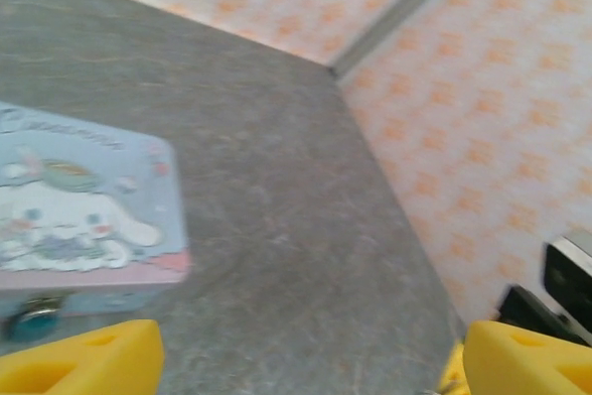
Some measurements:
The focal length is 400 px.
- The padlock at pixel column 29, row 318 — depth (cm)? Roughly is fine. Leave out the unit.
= 25
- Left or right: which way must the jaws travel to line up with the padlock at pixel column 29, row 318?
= left
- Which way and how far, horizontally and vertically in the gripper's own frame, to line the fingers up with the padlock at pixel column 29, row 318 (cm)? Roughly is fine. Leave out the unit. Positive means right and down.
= [-18, 11]
